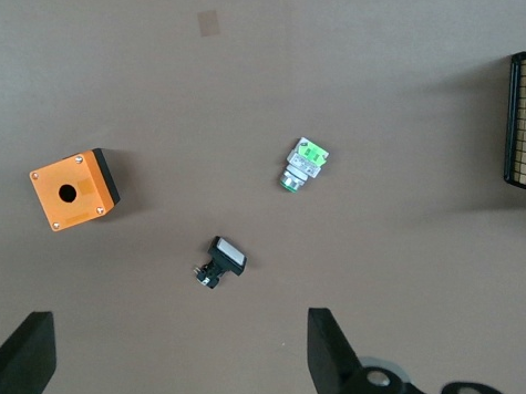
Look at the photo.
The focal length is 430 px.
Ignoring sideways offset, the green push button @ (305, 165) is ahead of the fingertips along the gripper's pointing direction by 35.3 cm.
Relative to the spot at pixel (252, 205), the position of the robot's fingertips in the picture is lower.
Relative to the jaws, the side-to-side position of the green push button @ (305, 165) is 12.3 cm right.
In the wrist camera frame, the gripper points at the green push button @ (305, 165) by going up.
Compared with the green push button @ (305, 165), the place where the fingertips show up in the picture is lower.
